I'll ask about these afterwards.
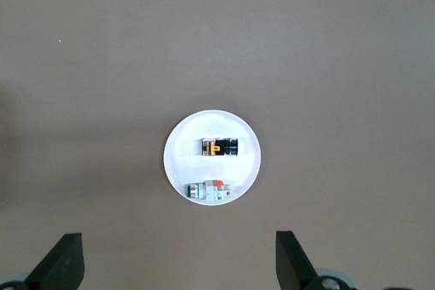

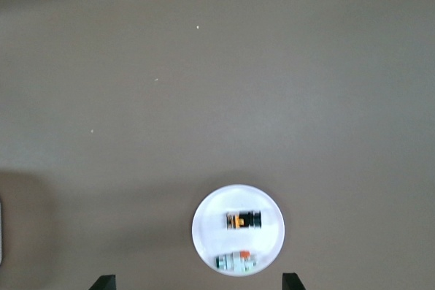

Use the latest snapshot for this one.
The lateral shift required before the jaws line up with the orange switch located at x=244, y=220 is 0.067 meters right.
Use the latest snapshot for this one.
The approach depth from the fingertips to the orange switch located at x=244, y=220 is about 0.375 meters.
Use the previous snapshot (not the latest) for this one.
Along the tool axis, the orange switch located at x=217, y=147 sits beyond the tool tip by 0.435 meters.
